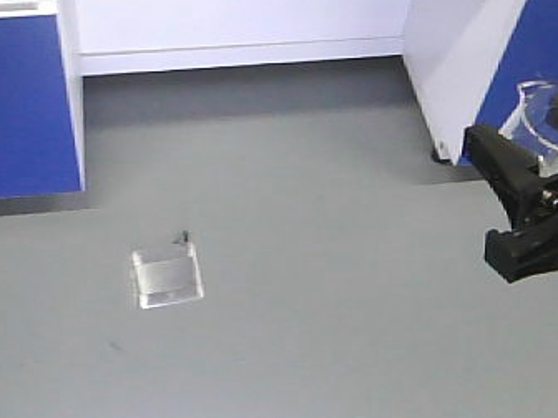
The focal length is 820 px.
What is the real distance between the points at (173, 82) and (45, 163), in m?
0.466
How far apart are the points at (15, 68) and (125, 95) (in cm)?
56.2
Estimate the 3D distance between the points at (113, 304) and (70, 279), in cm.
9.3
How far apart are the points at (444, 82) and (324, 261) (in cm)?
39.7
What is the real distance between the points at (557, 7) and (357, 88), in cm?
56.2
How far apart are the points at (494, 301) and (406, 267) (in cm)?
15.9
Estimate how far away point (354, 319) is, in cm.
141.2
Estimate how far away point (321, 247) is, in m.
1.508
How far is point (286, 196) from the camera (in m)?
1.589
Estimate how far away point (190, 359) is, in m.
1.365
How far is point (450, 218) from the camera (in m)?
1.558
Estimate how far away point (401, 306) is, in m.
1.437
